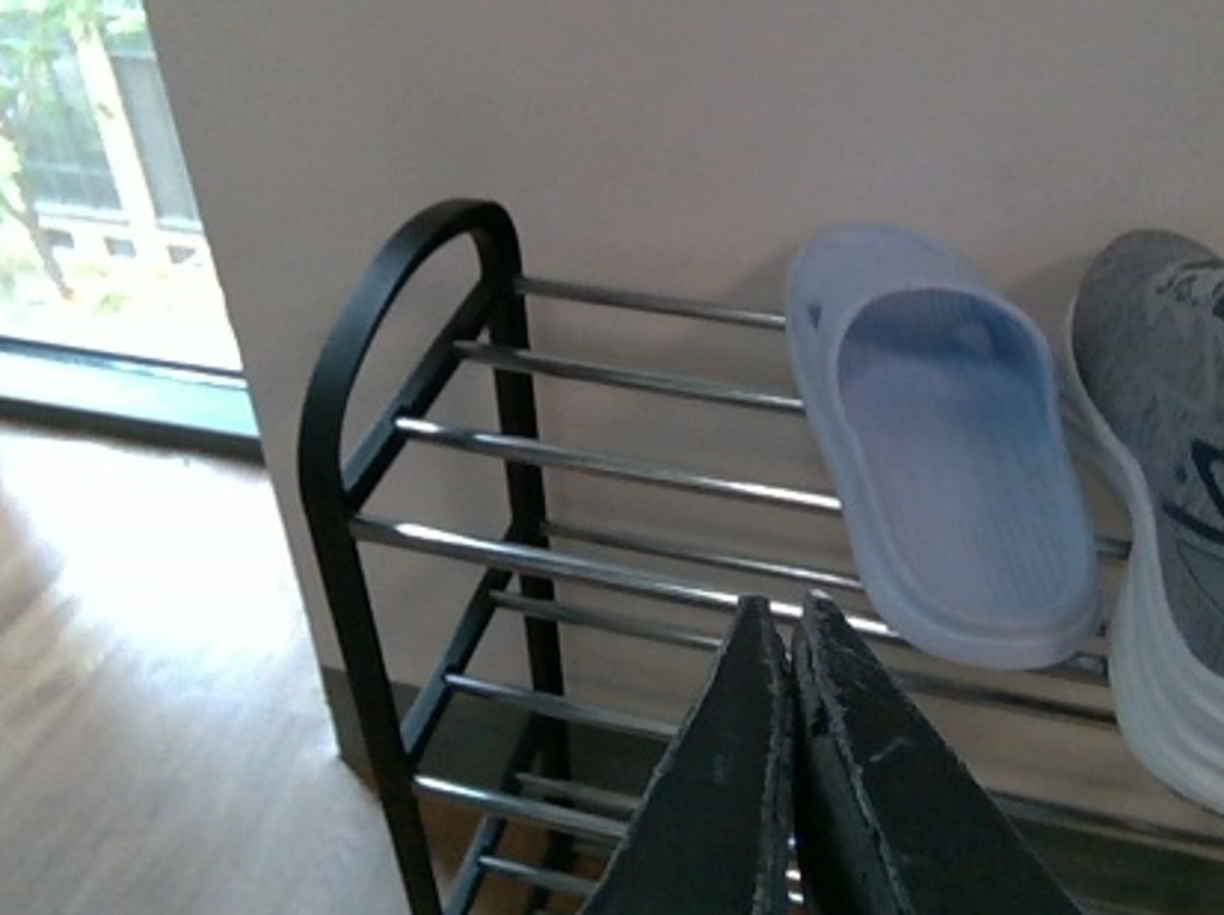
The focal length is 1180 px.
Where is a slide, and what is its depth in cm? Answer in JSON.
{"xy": [943, 424], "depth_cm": 44.0}
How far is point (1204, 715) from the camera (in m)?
0.307
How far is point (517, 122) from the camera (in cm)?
54.2
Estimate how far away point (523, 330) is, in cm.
57.3
